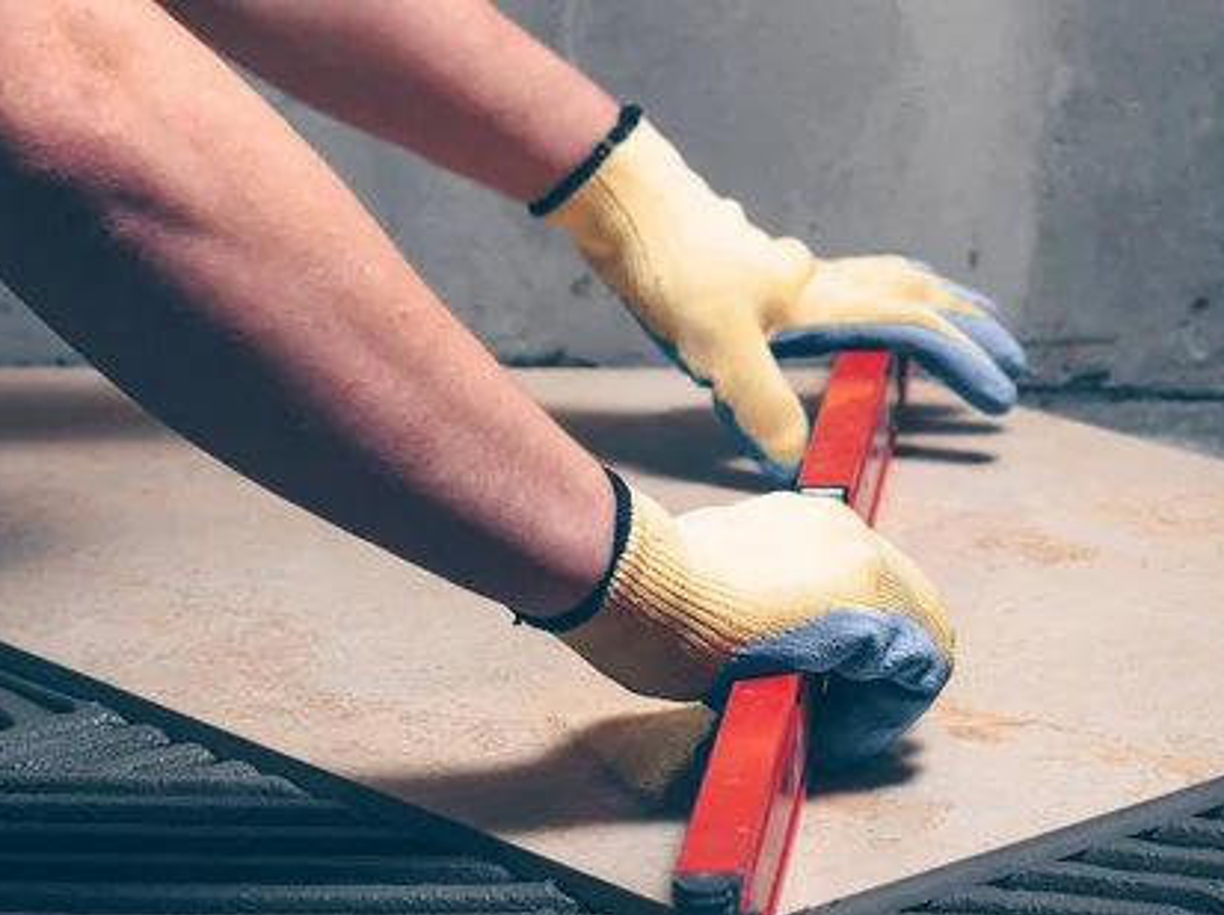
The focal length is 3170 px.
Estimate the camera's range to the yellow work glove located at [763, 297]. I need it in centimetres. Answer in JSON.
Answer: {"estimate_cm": 139.5}
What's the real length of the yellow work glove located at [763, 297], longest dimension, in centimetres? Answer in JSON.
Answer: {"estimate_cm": 22.5}
